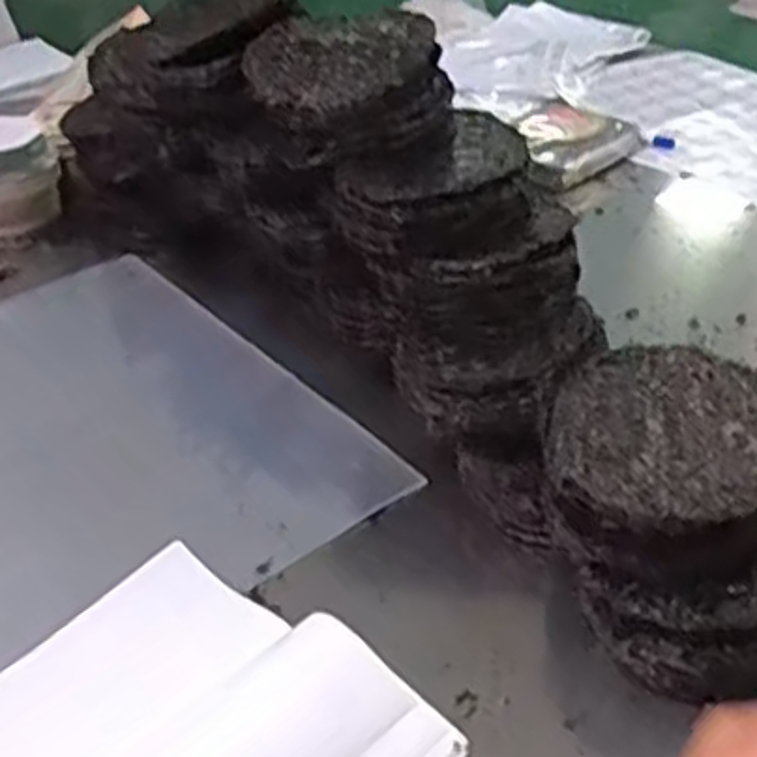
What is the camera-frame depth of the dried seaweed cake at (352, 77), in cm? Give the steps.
Edges: (243, 74), (438, 57)
Physical size across the line of sight ≈ 20.4 cm
Apparent size = √((438 - 243)² + (74 - 57)²) = 196 px
Focal length ≈ 1090 px
Distance from the camera = focal length × physical size / apparent size = 1090 × 20.4 / 196 = 113.4 cm
